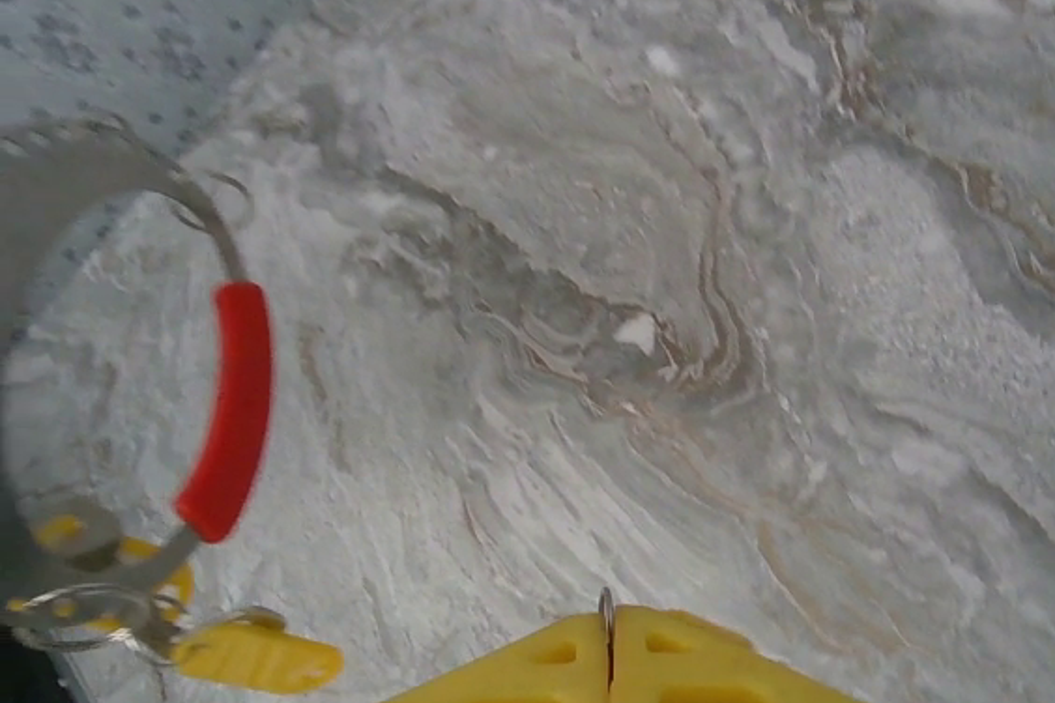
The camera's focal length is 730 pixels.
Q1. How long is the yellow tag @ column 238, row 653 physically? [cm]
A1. 4.1 cm

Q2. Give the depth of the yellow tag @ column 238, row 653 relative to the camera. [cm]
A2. 18.4 cm

